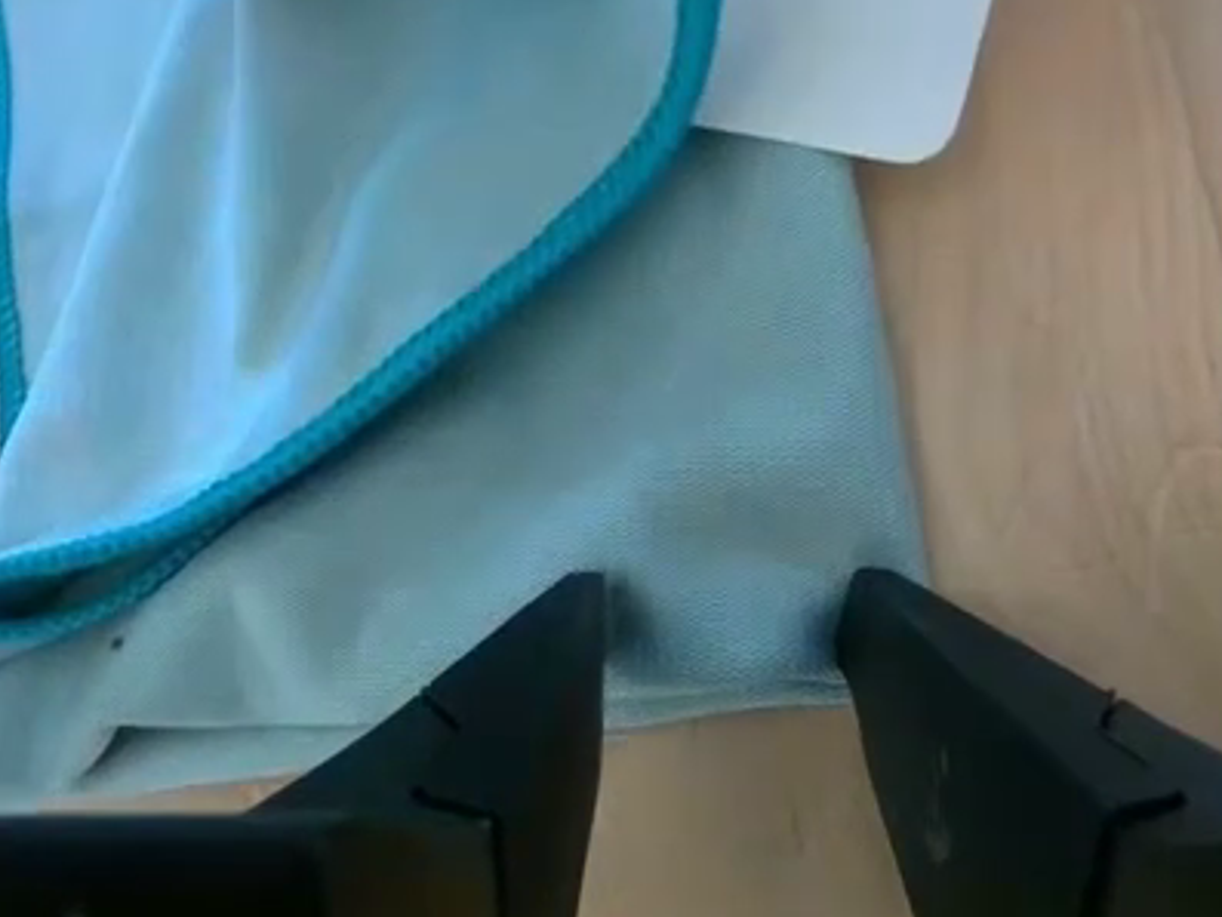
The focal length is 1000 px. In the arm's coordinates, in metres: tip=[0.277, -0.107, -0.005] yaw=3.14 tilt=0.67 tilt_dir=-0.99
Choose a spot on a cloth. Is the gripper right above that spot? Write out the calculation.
Cloth: at (404, 380)
Spot straight below the gripper: (729, 635)
Gap right in the image ≈ -0.038 m
Gap up in the image ≈ 0.032 m
Image right, in the arm's axes = (cos(yaw), sin(yaw)) = (cos(3.14), sin(3.14)) = (-1.000, 0.002)
Image up, in the arm's axes = (-sin(yaw), cos(yaw)) = (-0.002, -1.000)
Move = gap right * image right + gap up * image up = -0.038 * (-1.000, 0.002) + 0.032 * (-0.002, -1.000) = (0.038, -0.032) m
New position = tip + move = (0.277, -0.107) + (0.038, -0.032) = (0.315, -0.139) m
Distance to move = sqrt(0.038^2 + (-0.032)^2) = 0.050 m
Lined up (within 0.02 m)? 0.050 >= 0.02, so no
